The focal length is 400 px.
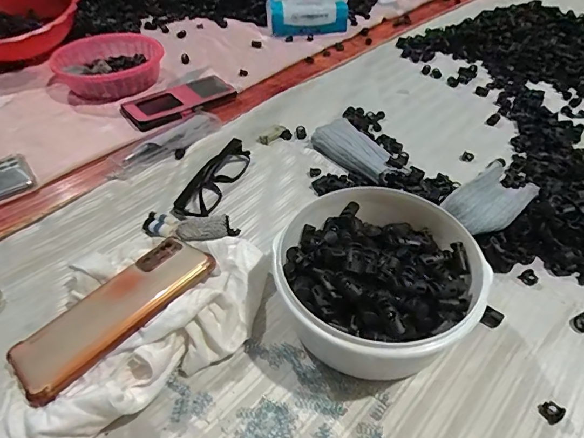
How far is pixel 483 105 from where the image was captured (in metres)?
0.62

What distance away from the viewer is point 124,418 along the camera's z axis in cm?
30.1

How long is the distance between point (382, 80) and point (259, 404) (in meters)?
0.57

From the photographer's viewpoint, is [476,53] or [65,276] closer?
[65,276]

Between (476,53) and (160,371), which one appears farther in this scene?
(476,53)

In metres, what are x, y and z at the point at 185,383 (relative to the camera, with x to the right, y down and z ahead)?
(-0.084, 0.131, 0.322)

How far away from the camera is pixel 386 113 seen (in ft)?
2.00

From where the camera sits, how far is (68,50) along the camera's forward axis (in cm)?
79.4

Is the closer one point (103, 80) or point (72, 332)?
point (72, 332)

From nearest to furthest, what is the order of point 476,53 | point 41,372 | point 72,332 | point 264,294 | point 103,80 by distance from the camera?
point 41,372, point 72,332, point 264,294, point 103,80, point 476,53

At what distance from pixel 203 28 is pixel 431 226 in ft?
2.75

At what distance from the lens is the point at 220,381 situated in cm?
32.4

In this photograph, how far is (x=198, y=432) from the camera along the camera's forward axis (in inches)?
11.66

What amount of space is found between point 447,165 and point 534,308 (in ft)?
0.71

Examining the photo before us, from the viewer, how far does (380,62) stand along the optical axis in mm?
751

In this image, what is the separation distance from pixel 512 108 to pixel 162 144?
507 mm

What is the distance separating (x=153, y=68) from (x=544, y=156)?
0.62 m

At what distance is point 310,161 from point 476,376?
311mm

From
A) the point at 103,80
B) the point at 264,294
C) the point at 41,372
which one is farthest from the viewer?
the point at 103,80

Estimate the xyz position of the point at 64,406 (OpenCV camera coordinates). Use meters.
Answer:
(-0.153, 0.126, 0.272)

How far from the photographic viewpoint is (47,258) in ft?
1.39

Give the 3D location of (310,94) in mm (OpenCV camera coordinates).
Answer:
(30, -205, 664)

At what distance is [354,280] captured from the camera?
0.29 m
